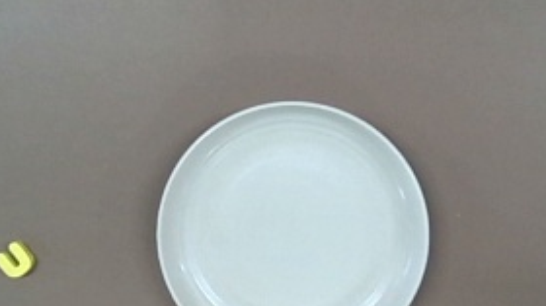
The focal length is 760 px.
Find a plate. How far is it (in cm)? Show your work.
Position in the image: (293, 223)
Edge pixels: (158, 234), (428, 234)
Size in the image = 428 − 158 = 270 px
Real size ≈ 19.7 cm
Distance from the camera = focal length × real size / size in the image = 760 × 19.7 / 270 = 55.5 cm
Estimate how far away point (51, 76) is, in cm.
56.2
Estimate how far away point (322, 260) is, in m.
0.574
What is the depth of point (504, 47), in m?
0.552
